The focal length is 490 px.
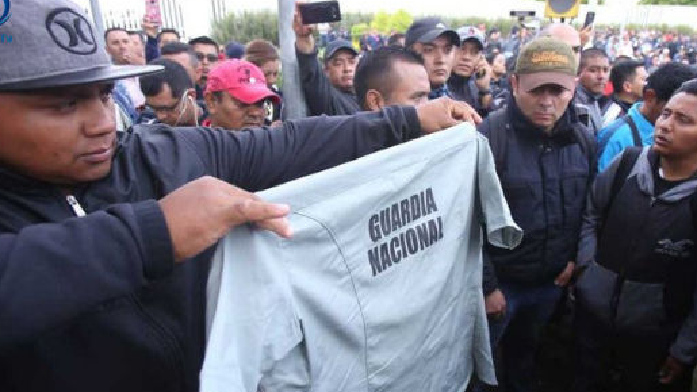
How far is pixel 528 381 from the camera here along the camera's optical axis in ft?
10.2

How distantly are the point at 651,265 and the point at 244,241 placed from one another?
203 centimetres

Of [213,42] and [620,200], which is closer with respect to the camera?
[620,200]

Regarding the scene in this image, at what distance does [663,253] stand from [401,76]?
1.64 metres

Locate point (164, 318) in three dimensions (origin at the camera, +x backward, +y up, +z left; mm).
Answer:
(-1323, -324, 478)

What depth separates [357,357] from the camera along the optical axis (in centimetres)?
159

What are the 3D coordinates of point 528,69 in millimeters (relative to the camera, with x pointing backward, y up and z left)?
(-2653, 706, -1008)

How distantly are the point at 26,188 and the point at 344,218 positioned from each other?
79cm

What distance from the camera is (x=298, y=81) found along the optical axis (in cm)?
320

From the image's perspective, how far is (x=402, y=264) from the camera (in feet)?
5.62

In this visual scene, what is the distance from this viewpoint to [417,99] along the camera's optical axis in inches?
109

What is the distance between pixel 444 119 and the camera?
6.24 feet

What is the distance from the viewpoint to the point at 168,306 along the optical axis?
1.37m

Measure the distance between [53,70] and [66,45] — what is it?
75 mm

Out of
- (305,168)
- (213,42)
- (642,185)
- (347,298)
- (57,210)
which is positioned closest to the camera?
(57,210)

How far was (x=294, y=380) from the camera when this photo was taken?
1.36 metres

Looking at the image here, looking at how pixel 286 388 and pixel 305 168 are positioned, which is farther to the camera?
pixel 305 168

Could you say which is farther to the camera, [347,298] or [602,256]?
[602,256]

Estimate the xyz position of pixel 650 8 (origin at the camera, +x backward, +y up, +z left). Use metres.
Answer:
(-40.02, 16.16, -25.98)

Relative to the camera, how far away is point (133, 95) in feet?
18.9

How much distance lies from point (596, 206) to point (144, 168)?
234cm

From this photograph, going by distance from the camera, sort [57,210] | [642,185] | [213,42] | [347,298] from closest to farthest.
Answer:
[57,210] → [347,298] → [642,185] → [213,42]

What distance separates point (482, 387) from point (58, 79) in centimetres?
253
